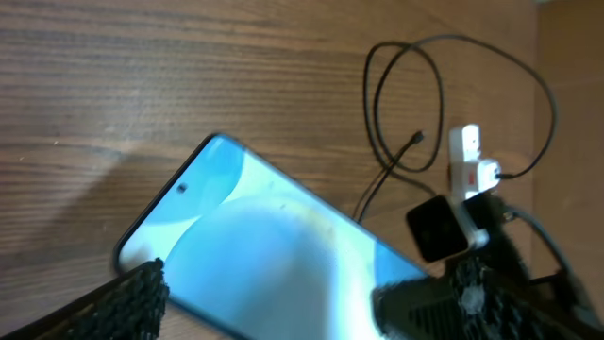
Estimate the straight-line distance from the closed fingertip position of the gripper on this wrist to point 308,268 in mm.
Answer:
39

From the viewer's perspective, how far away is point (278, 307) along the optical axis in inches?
4.65

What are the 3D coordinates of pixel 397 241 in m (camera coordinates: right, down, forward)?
(0.133, 0.099, 0.428)

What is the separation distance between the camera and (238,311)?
11.0 centimetres

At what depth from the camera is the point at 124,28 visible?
8.68 inches

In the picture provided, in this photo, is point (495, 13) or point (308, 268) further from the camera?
point (495, 13)

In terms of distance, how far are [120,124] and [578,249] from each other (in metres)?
0.950

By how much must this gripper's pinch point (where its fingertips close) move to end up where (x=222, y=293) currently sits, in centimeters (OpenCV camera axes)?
(-2.8, 1.1, 1.5)

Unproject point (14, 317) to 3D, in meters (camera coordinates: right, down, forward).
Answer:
(-0.180, 0.092, 0.190)

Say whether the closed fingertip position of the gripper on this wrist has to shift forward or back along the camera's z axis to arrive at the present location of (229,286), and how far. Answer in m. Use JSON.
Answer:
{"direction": "forward", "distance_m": 0.018}

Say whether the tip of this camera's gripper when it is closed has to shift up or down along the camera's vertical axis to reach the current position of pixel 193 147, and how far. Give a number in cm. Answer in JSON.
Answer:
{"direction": "up", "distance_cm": 5.3}

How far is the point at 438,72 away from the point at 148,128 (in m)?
0.430

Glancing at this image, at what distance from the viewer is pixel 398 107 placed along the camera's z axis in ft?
1.381

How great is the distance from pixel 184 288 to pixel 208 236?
0.067 feet

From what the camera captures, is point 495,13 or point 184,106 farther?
point 495,13

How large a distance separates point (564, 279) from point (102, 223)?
285 mm

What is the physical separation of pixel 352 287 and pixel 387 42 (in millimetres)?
354

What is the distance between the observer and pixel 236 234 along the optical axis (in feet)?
0.408

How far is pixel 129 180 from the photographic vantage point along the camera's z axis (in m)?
0.226

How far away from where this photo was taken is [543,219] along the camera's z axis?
2.535 ft

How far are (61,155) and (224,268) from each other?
6.42 inches

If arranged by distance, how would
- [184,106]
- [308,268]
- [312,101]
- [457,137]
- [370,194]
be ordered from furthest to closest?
[457,137], [370,194], [312,101], [184,106], [308,268]

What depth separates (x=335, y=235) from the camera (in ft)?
0.491

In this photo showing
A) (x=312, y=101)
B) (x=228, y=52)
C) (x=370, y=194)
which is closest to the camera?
(x=228, y=52)

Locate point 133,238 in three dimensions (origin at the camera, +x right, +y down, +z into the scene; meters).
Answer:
(-0.058, 0.023, 0.104)

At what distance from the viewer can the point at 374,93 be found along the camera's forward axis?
0.389 metres
